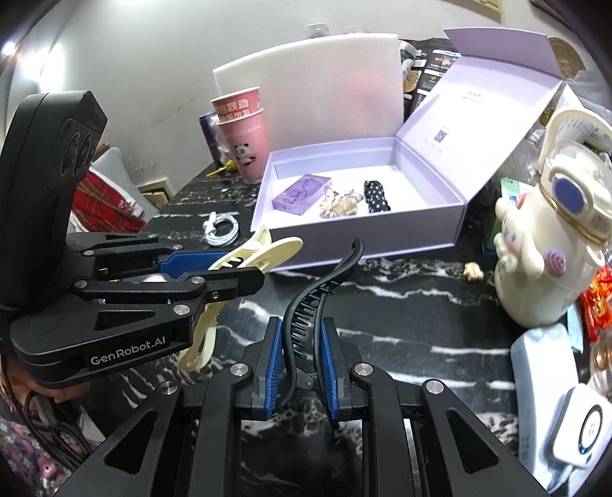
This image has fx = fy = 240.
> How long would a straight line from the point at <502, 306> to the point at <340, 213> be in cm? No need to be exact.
22
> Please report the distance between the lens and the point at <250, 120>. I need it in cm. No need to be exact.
33
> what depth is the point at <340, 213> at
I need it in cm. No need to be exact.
28
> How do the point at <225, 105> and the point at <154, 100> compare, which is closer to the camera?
point at <225, 105>
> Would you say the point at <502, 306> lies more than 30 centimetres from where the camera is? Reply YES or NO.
NO
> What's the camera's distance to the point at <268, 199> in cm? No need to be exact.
32
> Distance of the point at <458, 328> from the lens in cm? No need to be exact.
17
